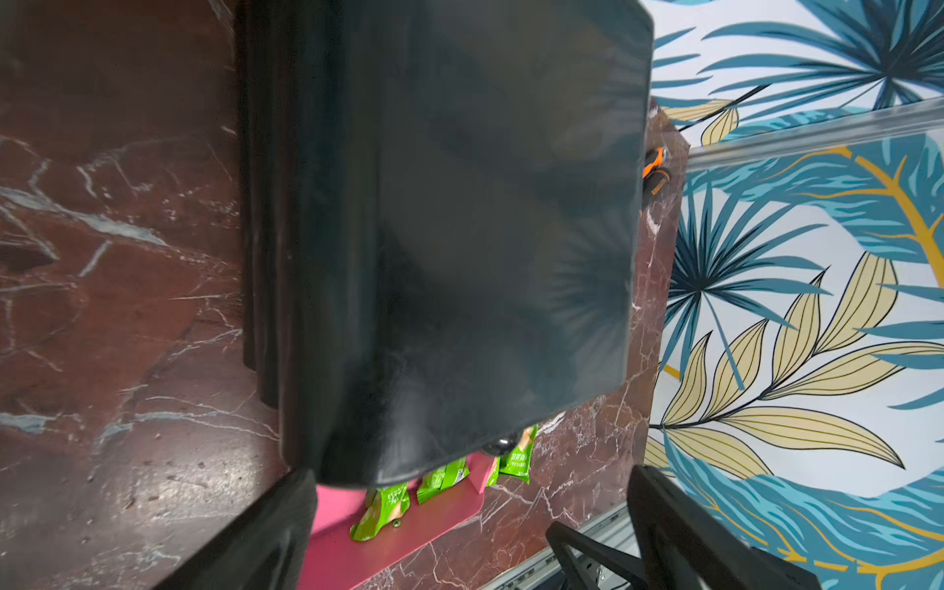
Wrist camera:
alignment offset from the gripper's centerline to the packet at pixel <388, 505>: Left: 6.3 cm, down: 16.3 cm.
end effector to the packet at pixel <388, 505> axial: 9.6 cm.
